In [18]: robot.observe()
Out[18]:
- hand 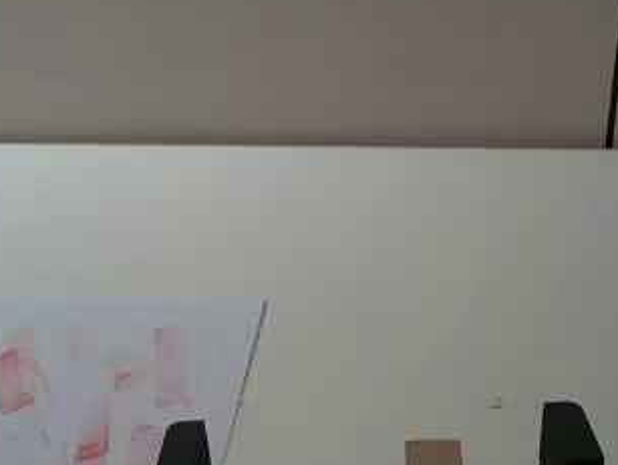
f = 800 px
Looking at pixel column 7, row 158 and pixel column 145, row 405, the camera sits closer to pixel column 145, row 405.
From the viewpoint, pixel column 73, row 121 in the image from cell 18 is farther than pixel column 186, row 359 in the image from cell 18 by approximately sixteen centimetres.
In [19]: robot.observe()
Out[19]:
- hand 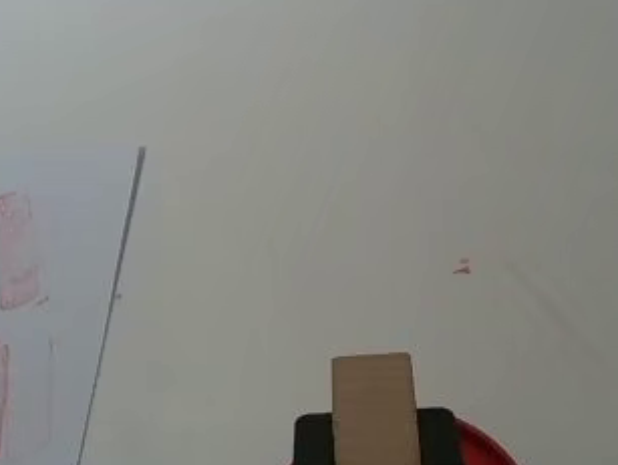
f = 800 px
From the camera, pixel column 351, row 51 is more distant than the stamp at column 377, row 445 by fourteen centimetres.
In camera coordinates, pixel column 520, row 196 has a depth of twenty-six centimetres.
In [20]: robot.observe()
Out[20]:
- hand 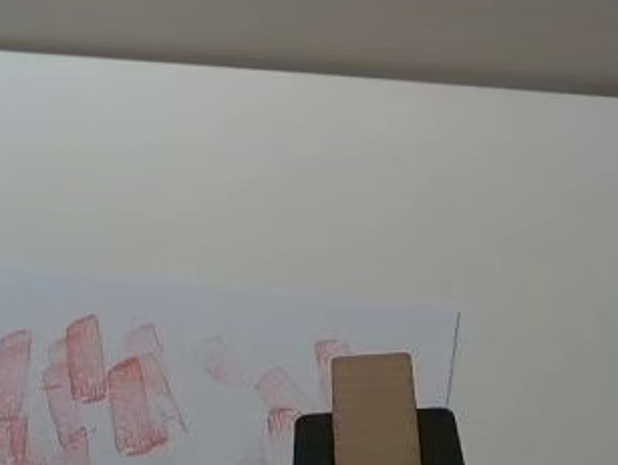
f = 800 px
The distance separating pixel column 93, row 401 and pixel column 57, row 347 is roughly three centimetres.
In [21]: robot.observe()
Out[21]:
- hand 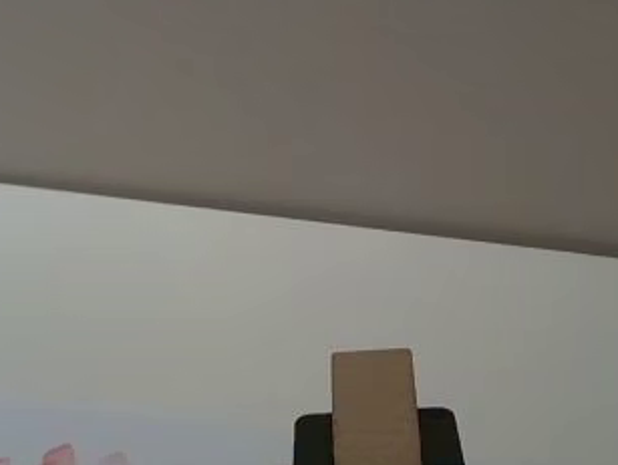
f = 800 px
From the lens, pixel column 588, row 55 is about thirty-five centimetres away.
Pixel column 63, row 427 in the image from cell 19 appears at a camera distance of twenty-two centimetres.
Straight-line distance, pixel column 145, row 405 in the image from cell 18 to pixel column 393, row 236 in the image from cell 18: fifteen centimetres.
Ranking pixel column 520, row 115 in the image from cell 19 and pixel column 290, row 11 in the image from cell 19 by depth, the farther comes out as pixel column 290, row 11 in the image from cell 19.
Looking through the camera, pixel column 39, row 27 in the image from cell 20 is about forty-four centimetres away.
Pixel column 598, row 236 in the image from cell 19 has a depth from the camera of twenty-four centimetres.
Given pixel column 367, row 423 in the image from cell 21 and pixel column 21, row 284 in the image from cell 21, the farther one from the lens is pixel column 21, row 284 in the image from cell 21.
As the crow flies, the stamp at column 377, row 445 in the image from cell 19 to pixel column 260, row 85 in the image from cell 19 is seventeen centimetres.
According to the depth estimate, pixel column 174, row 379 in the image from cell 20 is twenty-eight centimetres from the camera.
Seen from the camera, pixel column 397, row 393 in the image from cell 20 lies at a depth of seventeen centimetres.
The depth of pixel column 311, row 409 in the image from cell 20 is twenty-six centimetres.
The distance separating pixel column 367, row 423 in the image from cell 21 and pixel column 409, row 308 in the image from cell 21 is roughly twenty-two centimetres.
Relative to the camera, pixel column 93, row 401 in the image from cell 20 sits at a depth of twenty-eight centimetres.
